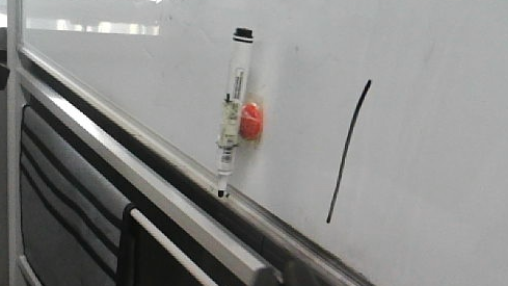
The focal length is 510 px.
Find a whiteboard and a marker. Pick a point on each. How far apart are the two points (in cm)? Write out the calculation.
Whiteboard: pixel (473, 211), depth: about 27.3 cm
Marker: pixel (240, 61), depth: about 37.6 cm
Offset in the image plane: about 16.7 cm
Depth offset = 37.6 - 27.3 = 10.3 cm
Total distance = sqrt(offset in the image plane^2 + depth offset^2) = sqrt(16.7^2 + 10.3^2) = 19.6 cm
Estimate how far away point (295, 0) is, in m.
0.356
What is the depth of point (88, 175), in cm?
67.7
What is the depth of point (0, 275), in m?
1.034
